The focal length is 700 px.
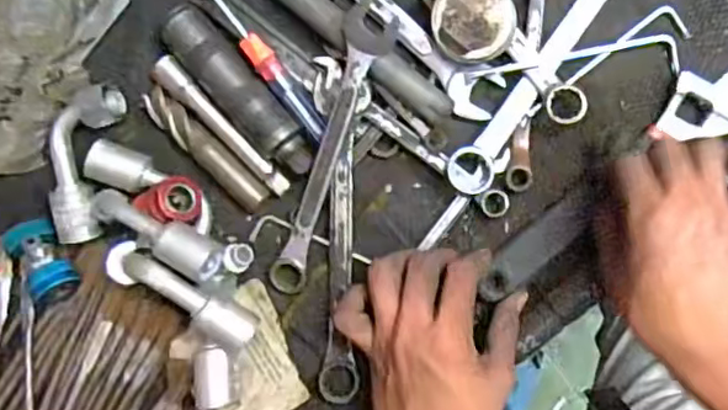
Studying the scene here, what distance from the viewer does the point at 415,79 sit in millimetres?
457

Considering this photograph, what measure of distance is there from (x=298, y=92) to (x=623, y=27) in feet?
0.73

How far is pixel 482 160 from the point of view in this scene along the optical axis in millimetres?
468

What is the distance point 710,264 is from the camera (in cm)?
38.0

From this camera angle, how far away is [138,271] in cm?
47.0

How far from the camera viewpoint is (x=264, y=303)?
0.50 meters

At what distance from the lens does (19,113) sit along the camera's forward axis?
48.6 centimetres

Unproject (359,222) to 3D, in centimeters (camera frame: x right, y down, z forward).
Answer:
(-0.2, 1.1, 48.4)

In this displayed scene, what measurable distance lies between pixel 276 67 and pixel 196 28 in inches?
2.26

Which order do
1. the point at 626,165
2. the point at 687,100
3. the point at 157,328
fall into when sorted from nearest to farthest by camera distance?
the point at 626,165 < the point at 687,100 < the point at 157,328

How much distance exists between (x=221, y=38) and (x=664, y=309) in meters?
0.32

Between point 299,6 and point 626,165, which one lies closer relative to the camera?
point 626,165

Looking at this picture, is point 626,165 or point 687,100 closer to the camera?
point 626,165

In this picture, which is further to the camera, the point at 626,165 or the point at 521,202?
the point at 521,202

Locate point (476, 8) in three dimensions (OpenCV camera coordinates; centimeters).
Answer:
(7.1, -12.4, 43.1)

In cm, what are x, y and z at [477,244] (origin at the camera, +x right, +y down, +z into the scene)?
(7.9, 2.7, 48.5)

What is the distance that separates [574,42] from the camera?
1.490 feet

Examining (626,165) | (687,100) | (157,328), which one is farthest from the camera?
(157,328)

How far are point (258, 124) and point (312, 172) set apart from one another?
0.05m

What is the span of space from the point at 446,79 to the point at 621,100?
0.12 m

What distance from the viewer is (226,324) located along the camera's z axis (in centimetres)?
45.9

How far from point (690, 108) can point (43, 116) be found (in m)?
0.43

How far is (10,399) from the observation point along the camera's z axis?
1.667 feet
